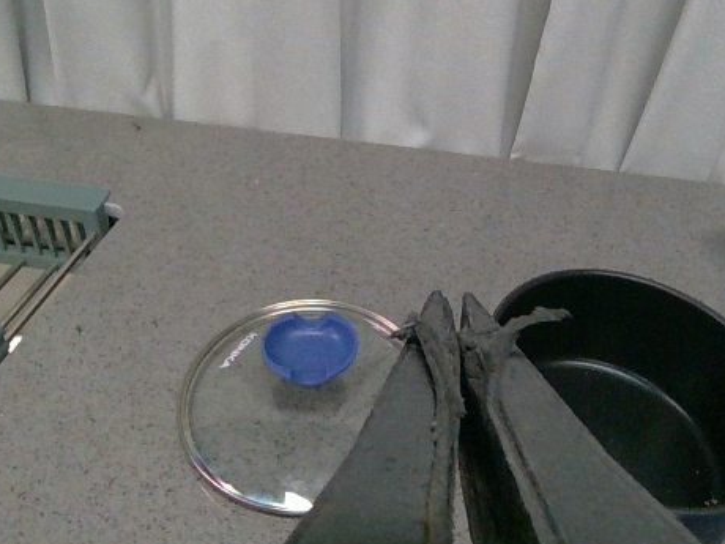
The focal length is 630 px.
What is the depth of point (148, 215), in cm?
59.5
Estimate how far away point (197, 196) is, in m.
0.62
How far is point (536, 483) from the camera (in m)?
0.06
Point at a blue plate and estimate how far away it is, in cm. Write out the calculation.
Position in the image: (308, 350)
Opposite edges: (262, 349), (356, 349)
Size in pixels = 356 − 262 = 94 px
Physical size ≈ 6.0 cm
Distance = focal length × physical size ÷ size in pixels = 630 × 6.0 ÷ 94 = 40.2 cm
